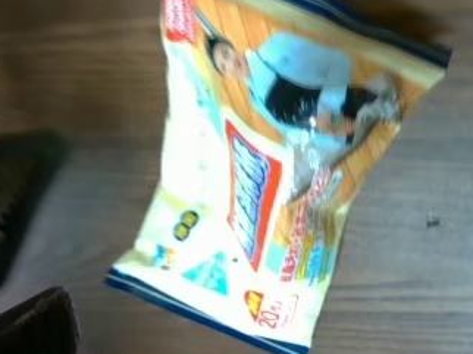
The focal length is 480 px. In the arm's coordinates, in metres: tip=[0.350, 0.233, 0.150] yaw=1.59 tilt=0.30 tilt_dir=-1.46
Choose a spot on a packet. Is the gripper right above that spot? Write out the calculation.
Packet: at (297, 81)
Going straight down, the gripper lands at: (393, 98)
Gap right in the picture ≈ -0.039 m
Gap up in the picture ≈ 0.008 m
Picture right, in the arm's axes = (cos(yaw), sin(yaw)) = (cos(1.59), sin(1.59)) = (-0.019, 1.000)
Picture up, in the arm's axes = (-sin(yaw), cos(yaw)) = (-1.000, -0.019)
Move = gap right × picture right + gap up × picture up = -0.039 × (-0.019, 1.000) + 0.008 × (-1.000, -0.019) = (-0.007, -0.039) m
Target = tip + move = (0.350, 0.233) + (-0.007, -0.039) = (0.343, 0.194) m
Length of the move = √((-0.007)² + (-0.039)²) = 0.040 m
Lined up (within 0.02 m)? 0.040 ≥ 0.02, so no
